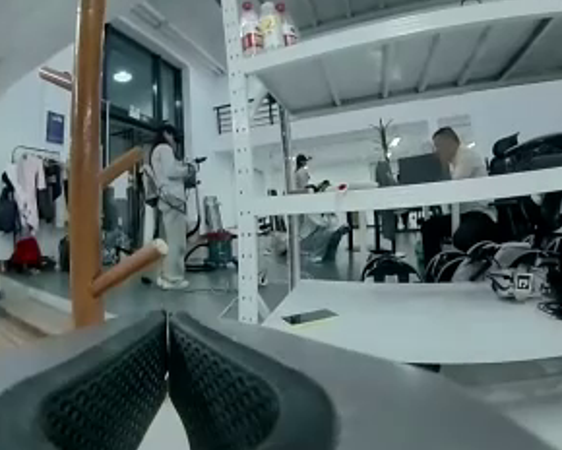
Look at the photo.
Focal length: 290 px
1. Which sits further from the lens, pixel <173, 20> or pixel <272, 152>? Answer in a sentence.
The more distant is pixel <272, 152>.
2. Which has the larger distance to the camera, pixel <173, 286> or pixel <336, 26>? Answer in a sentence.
Pixel <173, 286> is further away.
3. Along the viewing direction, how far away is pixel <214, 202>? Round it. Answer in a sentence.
It's about 7.3m away.
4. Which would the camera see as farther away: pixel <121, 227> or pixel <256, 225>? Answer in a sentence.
Pixel <121, 227> is further away.
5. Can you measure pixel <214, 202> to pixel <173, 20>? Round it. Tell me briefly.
Approximately 4.4m.
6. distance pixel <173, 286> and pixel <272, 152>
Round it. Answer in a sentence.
I get 5.4m.
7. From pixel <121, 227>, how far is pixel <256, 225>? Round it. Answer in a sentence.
It comes to 4.3m.
